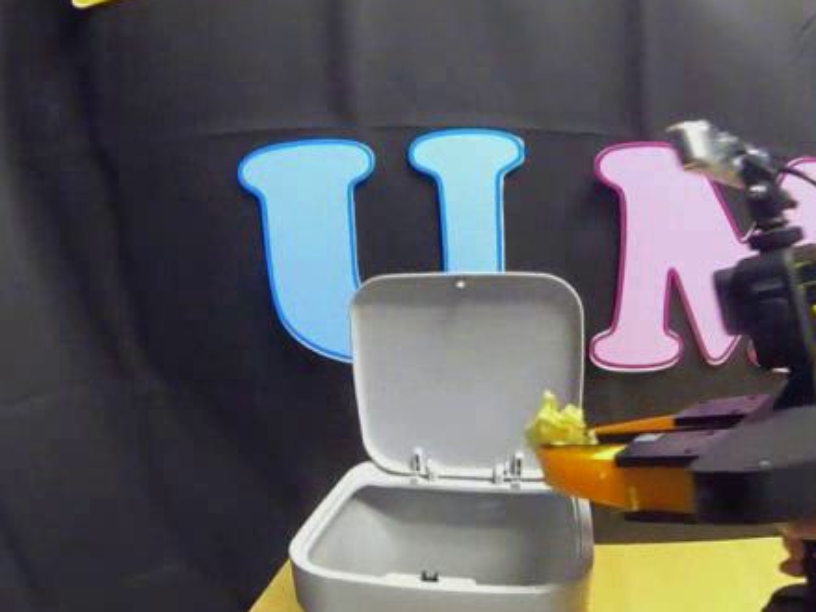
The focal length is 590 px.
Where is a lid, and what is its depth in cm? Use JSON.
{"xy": [461, 333], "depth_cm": 49.3}
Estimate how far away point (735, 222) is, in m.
0.62
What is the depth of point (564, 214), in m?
0.66
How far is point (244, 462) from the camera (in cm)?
82.6
